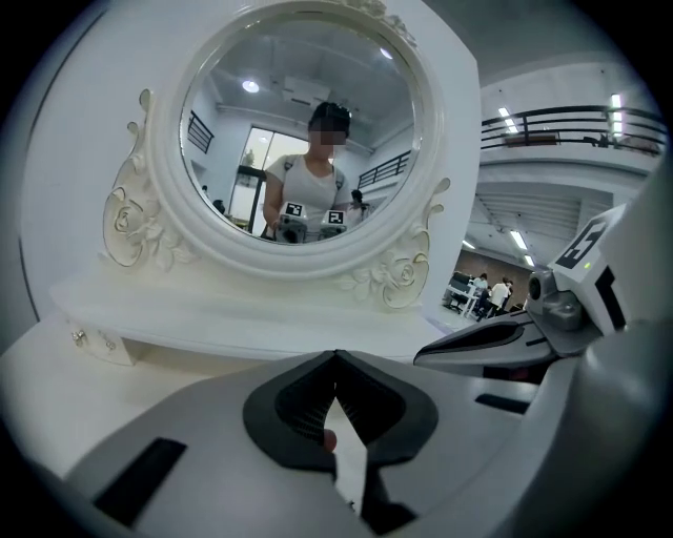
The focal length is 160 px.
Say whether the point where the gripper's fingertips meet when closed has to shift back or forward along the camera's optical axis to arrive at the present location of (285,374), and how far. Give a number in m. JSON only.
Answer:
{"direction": "back", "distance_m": 0.042}

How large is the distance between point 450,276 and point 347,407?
1.703 ft

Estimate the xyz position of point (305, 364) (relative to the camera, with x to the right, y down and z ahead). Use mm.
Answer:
(-18, 56, 87)

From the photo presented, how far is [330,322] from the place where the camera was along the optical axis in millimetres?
253

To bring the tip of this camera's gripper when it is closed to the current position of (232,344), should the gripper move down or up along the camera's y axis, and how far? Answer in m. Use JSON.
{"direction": "down", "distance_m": 0.025}

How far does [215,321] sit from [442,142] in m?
0.510

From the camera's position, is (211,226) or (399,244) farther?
(399,244)

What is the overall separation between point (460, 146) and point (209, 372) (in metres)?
0.713

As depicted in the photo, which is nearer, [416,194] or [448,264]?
[416,194]

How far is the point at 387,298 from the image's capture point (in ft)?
1.059

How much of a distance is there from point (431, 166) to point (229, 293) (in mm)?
435

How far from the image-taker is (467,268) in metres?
3.903

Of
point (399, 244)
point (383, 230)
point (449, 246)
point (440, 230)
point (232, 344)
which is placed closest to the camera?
point (232, 344)

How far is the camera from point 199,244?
18.4 centimetres

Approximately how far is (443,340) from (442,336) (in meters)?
0.221

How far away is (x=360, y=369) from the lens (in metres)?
0.077

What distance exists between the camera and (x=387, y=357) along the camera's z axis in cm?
19.9

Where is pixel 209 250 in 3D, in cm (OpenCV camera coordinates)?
(-17.9, -3.0, 19.2)

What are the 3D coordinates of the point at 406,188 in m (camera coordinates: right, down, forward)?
(0.134, -0.158, 0.268)

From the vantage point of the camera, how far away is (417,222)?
0.287 m

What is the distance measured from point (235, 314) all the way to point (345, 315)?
18.3 cm

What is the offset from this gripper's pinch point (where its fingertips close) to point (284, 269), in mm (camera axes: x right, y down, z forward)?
(-85, -56, 124)

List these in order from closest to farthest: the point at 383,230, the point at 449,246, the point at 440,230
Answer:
the point at 383,230 → the point at 440,230 → the point at 449,246

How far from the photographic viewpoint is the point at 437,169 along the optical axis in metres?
0.256

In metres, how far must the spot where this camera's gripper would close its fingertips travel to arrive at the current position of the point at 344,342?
0.109

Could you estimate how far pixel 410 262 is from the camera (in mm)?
312

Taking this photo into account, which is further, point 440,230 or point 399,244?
point 440,230
